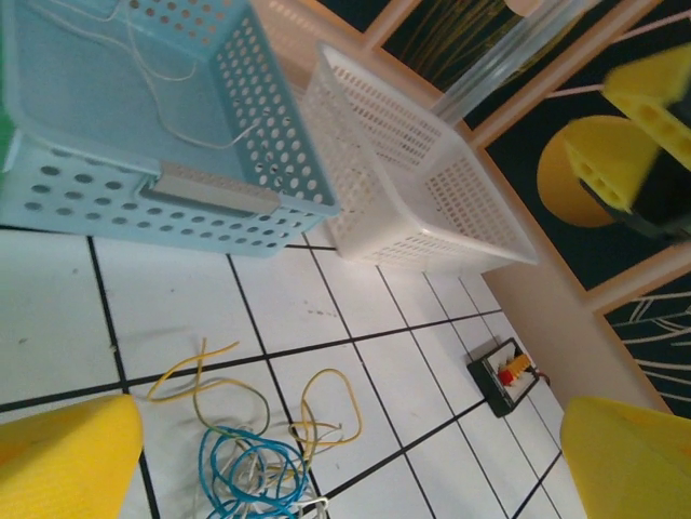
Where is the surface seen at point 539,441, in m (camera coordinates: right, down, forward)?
(0.240, 0.220, 0.519)

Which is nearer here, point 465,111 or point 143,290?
point 143,290

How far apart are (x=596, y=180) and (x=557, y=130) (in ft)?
1.622

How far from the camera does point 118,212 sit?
24.9cm

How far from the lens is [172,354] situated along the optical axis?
258mm

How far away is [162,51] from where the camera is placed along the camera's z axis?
428mm

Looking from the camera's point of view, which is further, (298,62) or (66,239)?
(298,62)

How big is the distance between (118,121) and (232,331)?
18.9 cm

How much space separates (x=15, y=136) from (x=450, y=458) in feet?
1.275

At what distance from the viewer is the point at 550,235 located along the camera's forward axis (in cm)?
71.4

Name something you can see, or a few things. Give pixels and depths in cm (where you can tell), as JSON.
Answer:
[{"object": "cables", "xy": [258, 458]}, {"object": "white basket", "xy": [432, 200], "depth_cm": 69.6}, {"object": "small black tray", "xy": [503, 374], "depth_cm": 50.5}]

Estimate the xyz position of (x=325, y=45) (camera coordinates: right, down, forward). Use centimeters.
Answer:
(-1.9, -23.3, 46.0)

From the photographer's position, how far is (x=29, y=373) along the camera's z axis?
0.202m

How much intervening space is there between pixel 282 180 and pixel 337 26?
0.322 meters

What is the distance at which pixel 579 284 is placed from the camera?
2.240 feet

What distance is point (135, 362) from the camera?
0.239 metres

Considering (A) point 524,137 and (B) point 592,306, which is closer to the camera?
(B) point 592,306

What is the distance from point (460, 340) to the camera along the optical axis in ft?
1.730
